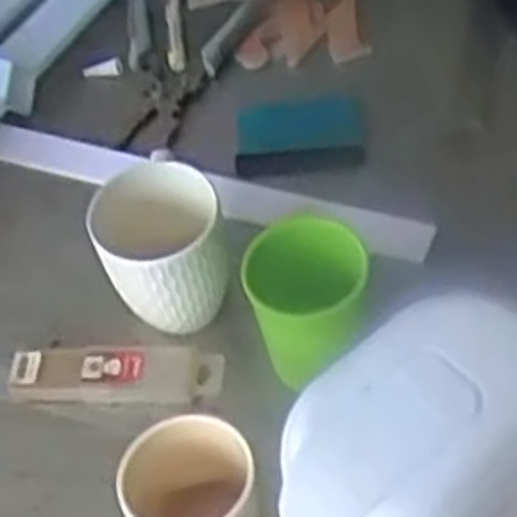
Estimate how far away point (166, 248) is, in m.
0.668
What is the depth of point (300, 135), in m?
0.786
